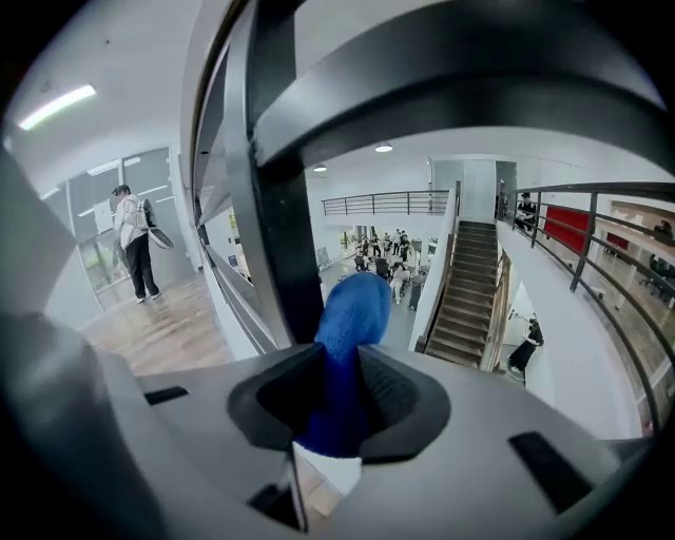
What's the depth to the point at (447, 333)? Measure in metres.
Answer:
2.98 m
Which one is deeper in the image, the point at (400, 143) or the point at (237, 258)?
Answer:
the point at (237, 258)
Estimate the camera's range to the point at (452, 145). Measure in metres.
Answer:
3.69 m
